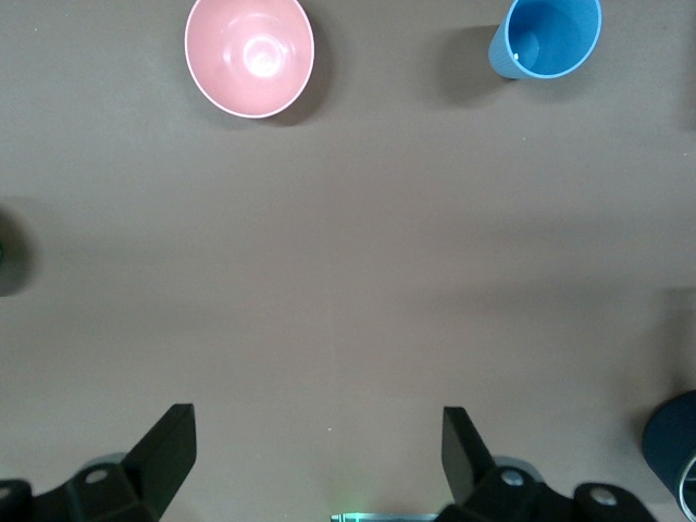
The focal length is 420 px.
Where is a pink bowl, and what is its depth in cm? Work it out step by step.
Location: (250, 48)
Edges: (187, 59), (313, 59)
Apparent size = 313 - 187 = 126 px
True size ≈ 13.4 cm
Distance from the camera = focal length × true size / apparent size = 420 × 13.4 / 126 = 44.7 cm
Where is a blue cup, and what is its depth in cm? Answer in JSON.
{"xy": [545, 38], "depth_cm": 44.4}
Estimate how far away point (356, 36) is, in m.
0.471
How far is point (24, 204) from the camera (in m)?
0.545
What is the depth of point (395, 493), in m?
0.645
